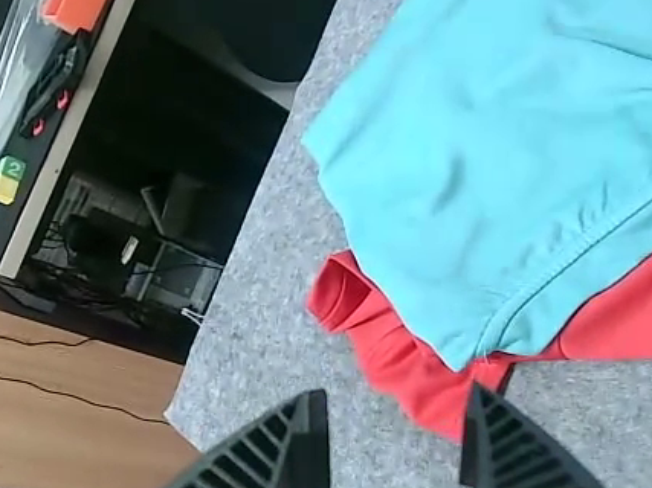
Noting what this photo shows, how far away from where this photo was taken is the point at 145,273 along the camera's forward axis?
1553 mm

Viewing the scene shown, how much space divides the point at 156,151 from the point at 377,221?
2.670 ft

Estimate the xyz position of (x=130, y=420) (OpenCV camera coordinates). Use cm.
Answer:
(-39.6, 35.8, 140.4)

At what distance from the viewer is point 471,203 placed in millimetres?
334

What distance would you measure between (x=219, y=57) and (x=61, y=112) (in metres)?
0.258

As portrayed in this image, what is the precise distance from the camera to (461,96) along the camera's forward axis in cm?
36.5

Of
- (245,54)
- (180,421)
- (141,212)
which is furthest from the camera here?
(141,212)

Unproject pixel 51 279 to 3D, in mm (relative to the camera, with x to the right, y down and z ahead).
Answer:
(-611, 82, 1579)

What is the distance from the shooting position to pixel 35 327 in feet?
4.207

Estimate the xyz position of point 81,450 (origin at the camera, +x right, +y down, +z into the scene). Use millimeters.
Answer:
(-480, 408, 1365)

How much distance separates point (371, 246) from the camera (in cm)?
35.0

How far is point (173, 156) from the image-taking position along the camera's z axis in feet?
3.693

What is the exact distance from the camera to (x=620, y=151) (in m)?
0.299

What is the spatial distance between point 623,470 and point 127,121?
3.118ft

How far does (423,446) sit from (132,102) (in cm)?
86.4

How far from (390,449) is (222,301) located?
0.712ft

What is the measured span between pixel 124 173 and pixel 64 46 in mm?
1030

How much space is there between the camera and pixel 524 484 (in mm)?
98

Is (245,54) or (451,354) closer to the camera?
(451,354)

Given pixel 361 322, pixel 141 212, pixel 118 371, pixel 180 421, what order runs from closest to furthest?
pixel 361 322
pixel 180 421
pixel 118 371
pixel 141 212

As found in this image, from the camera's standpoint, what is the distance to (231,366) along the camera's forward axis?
485 millimetres

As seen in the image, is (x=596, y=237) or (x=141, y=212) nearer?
(x=596, y=237)

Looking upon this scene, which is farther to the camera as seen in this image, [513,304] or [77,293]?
[77,293]
